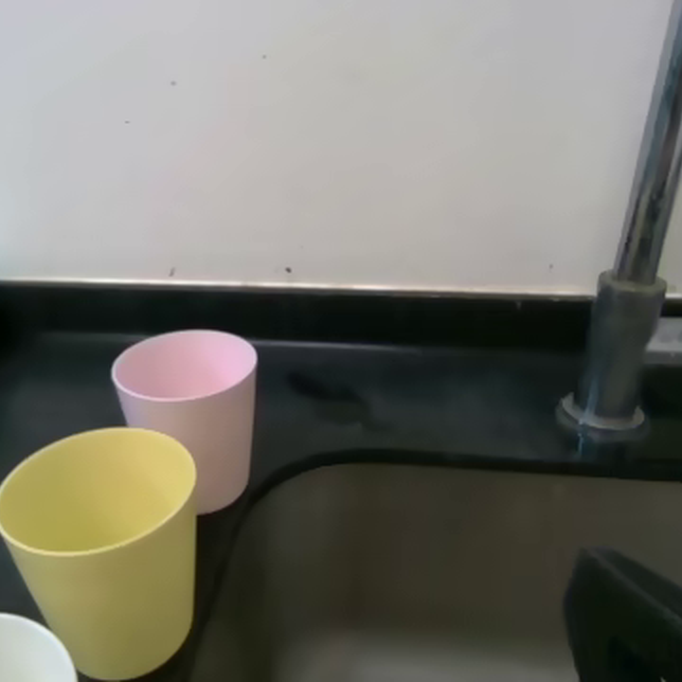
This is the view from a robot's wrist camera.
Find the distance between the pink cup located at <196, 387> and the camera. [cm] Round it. 36
